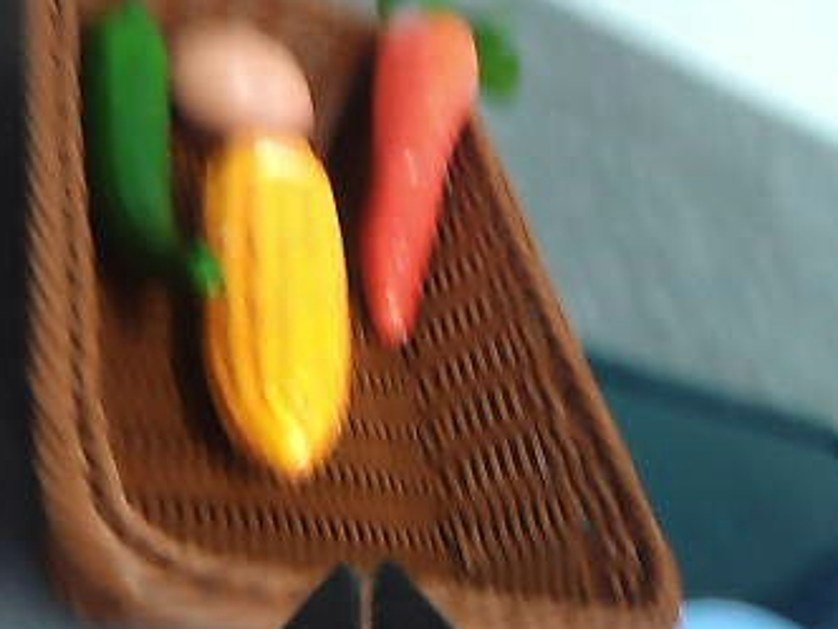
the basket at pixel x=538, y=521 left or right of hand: right
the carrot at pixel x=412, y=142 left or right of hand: right
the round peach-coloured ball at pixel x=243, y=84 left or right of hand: left
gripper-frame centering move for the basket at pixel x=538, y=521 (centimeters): right: 5.4 / down: 11.9
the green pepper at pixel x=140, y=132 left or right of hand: left
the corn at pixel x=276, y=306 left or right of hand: left
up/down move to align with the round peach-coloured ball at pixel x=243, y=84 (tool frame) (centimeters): up: 0.4
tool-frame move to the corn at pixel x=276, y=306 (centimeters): left: 2.7 / down: 4.1 / forward: 20.6
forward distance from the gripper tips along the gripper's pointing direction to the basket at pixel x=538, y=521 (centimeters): 21.7
